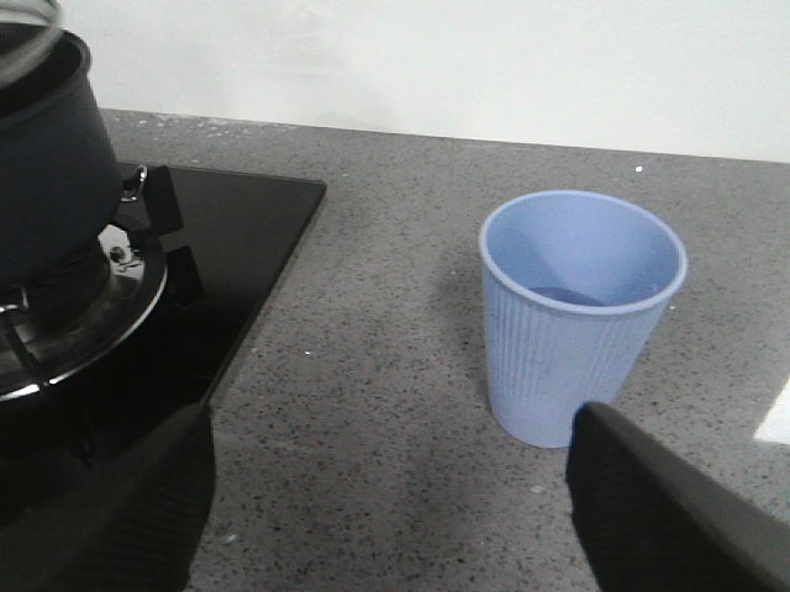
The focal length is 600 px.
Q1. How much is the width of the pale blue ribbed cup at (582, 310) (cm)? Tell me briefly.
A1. The pale blue ribbed cup at (582, 310) measures 7.6 centimetres across.

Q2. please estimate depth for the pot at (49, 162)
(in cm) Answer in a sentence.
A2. The camera sees the pot at (49, 162) at a depth of 28.0 centimetres.

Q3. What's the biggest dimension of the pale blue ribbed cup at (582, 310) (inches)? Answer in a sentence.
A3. Measured along its longest side, the pale blue ribbed cup at (582, 310) is about 4.7 inches.

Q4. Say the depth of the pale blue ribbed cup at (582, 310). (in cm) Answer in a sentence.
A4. Looking through the camera, the pale blue ribbed cup at (582, 310) is about 22.2 centimetres away.

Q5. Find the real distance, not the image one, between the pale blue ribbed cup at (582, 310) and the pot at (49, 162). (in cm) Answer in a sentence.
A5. The distance from the pale blue ribbed cup at (582, 310) to the pot at (49, 162) is 24.4 centimetres.

